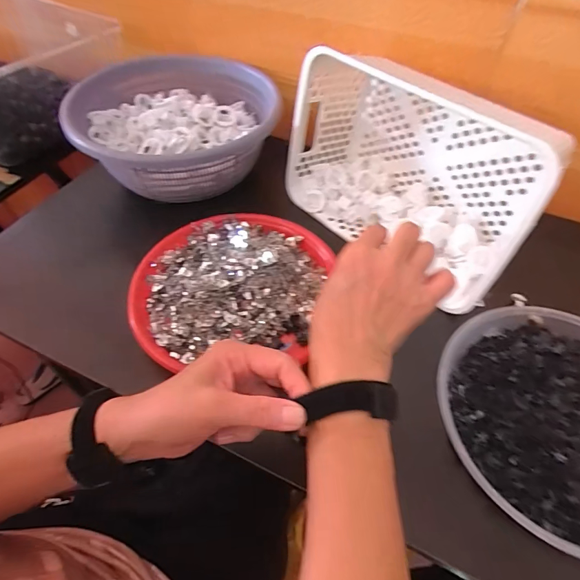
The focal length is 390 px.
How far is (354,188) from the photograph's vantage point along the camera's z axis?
55.3cm

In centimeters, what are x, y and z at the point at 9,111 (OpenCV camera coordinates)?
(-42.6, -27.1, 60.0)

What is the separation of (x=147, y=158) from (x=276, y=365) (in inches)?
12.44

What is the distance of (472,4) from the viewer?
457 millimetres

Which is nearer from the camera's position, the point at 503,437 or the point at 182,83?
the point at 503,437

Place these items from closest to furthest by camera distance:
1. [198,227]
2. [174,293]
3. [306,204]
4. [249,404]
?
[249,404] → [174,293] → [198,227] → [306,204]

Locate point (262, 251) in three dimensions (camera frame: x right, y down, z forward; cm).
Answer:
(-3.3, -4.5, 46.5)

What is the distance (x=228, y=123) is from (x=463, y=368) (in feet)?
1.45

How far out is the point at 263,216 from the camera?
0.52 m

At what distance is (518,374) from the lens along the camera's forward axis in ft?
1.28

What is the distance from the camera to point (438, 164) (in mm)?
517

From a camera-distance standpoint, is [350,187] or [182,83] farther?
[182,83]

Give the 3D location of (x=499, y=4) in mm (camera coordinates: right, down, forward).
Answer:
(239, -326, 451)

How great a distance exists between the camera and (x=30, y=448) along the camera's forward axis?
28.3cm

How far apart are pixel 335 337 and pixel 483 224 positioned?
335 mm

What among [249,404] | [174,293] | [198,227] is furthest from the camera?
[198,227]

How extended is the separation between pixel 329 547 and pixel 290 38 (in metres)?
0.61

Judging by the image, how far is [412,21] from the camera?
0.49m

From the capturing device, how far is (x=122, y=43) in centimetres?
63.9

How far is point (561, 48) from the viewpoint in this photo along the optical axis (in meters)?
0.47

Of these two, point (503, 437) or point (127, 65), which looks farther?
point (127, 65)

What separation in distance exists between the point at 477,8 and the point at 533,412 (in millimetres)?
450

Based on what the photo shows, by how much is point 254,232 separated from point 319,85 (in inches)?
7.84
